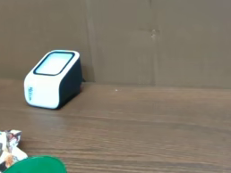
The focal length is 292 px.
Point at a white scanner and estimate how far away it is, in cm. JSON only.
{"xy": [53, 78], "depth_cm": 58.0}
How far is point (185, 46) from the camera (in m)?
0.592
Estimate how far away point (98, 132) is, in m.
0.495
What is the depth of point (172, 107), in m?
0.548
